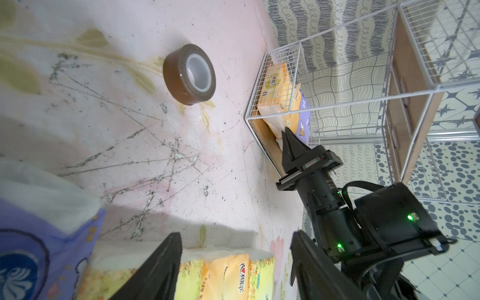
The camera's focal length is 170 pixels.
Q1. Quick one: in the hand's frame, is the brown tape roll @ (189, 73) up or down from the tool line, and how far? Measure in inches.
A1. up 2.8

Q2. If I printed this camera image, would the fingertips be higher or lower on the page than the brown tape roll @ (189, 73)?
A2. lower

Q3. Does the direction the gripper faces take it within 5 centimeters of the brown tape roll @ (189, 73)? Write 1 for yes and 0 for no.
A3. 0

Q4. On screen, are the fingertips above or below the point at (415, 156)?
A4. below

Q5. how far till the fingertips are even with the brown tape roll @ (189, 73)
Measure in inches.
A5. 5.4

